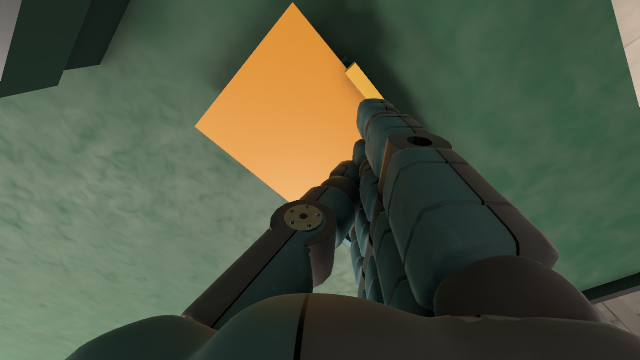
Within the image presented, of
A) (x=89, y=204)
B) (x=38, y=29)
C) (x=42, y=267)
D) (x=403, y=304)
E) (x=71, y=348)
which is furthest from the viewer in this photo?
(x=71, y=348)

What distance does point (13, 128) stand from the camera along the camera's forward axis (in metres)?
0.35

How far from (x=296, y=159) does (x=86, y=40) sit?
25.1 cm

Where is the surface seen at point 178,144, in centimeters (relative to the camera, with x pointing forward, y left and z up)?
(35.1, 20.8, 5.2)

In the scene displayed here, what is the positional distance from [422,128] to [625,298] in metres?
2.88

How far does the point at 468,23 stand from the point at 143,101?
407 millimetres

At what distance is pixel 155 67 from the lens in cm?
29.5

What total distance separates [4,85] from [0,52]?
0.106 ft

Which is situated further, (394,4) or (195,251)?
(195,251)

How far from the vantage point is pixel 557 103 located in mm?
299

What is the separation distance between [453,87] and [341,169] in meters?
0.23

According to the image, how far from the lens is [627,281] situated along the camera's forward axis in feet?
1.52

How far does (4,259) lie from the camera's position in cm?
51.7

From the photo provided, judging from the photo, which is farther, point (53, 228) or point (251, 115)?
point (53, 228)

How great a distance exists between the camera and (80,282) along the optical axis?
554 mm

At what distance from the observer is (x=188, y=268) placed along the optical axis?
1.672 ft

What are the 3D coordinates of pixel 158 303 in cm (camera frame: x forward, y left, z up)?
(59.0, 40.0, -30.6)

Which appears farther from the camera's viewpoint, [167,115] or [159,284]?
[159,284]

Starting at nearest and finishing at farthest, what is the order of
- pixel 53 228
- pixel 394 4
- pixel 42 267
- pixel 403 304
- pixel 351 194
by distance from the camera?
1. pixel 403 304
2. pixel 351 194
3. pixel 394 4
4. pixel 53 228
5. pixel 42 267

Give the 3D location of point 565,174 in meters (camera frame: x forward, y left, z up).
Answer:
(0.353, -0.364, 0.008)

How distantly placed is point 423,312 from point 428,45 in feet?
0.97

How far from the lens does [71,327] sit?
67.7 cm

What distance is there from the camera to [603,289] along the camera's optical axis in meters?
0.48
